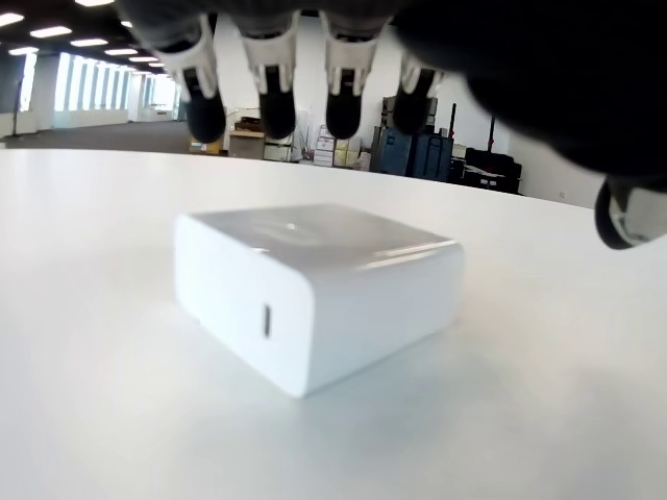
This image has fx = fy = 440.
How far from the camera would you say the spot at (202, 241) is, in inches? 4.2 in.
